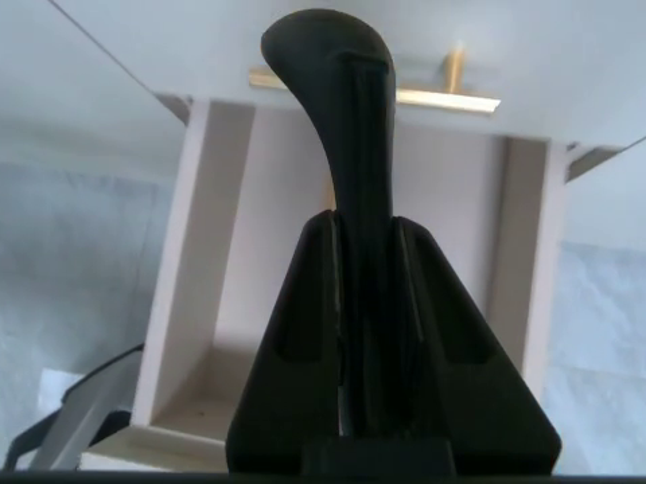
1. From where this photo was taken, how far away is the drawer at (203,283)? (Use "absent" if it's out of view.)
Approx. 0.496 m.
2. From this vantage point, how far off is the surface at (59,149)?
Approx. 0.678 m.
3. How far away does the surface at (618,200) sit from the point where this was shot?
Approx. 0.565 m.
